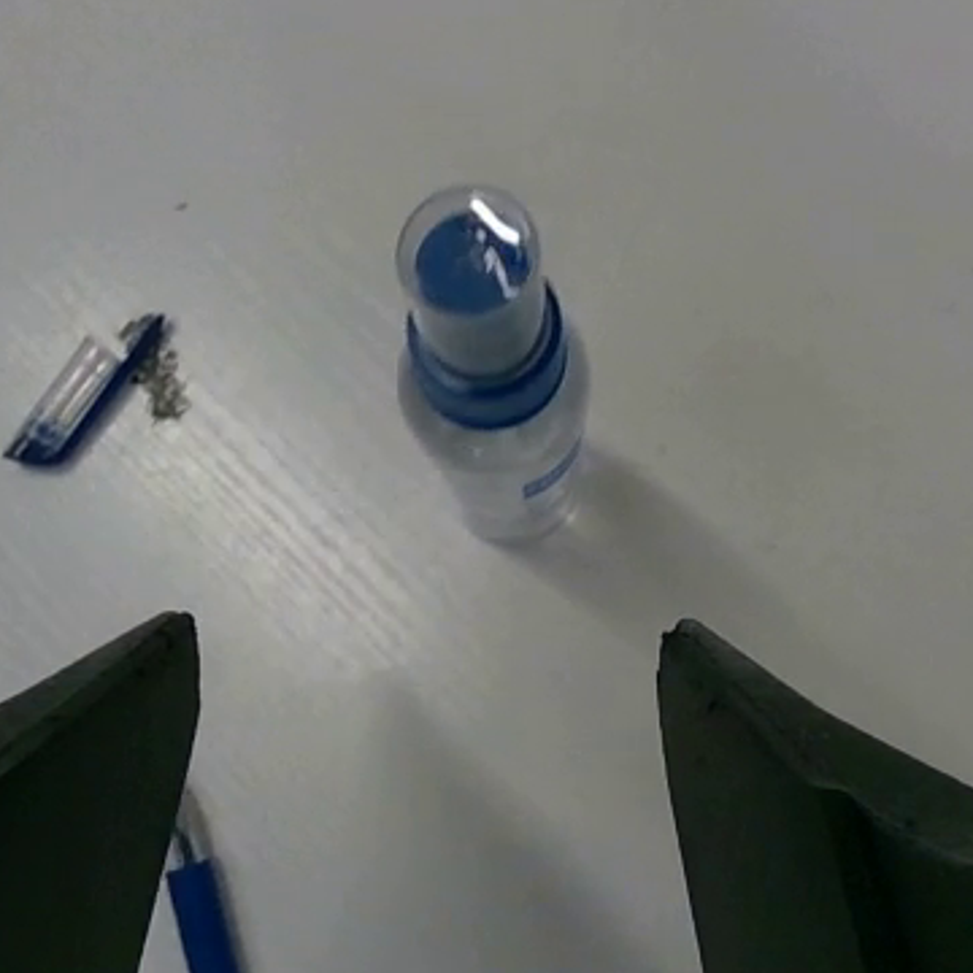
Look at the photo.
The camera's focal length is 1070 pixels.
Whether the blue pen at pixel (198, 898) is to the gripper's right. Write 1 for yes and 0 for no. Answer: 0
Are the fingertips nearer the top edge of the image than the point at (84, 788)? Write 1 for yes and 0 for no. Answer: 1
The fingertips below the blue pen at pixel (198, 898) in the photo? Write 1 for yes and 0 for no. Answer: 0
